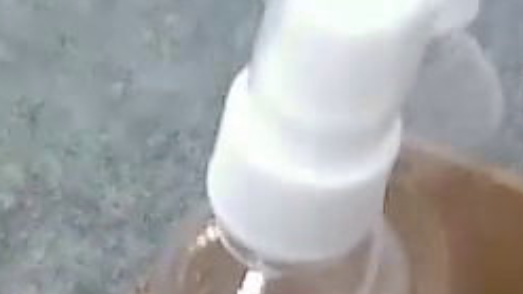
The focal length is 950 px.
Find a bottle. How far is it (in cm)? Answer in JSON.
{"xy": [280, 286], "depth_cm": 14.0}
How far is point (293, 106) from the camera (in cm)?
10.9
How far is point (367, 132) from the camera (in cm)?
11.1
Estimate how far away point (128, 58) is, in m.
0.311
